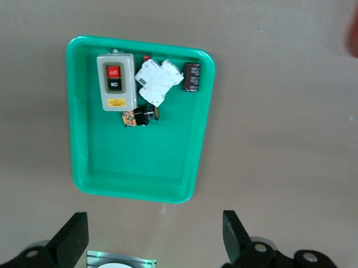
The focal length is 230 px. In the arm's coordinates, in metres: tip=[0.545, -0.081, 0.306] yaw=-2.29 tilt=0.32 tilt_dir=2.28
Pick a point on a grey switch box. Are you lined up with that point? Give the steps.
Grey switch box: at (115, 81)
Spot straight below the gripper: (172, 98)
Error right in the picture ≈ -0.096 m
Error up in the picture ≈ 0.044 m
Picture right, in the arm's axes = (cos(yaw), sin(yaw)) = (cos(-2.29), sin(-2.29)) = (-0.659, -0.752)
Picture up, in the arm's axes = (-sin(yaw), cos(yaw)) = (0.752, -0.659)
Move = error right × picture right + error up × picture up = -0.096 × (-0.659, -0.752) + 0.044 × (0.752, -0.659) = (0.096, 0.043) m
Goal = tip + move = (0.545, -0.081) + (0.096, 0.043) = (0.641, -0.038) m
Length of the move = √(0.096² + 0.043²) = 0.105 m
Lined up (within 0.02 m)? 0.105 ≥ 0.02, so no
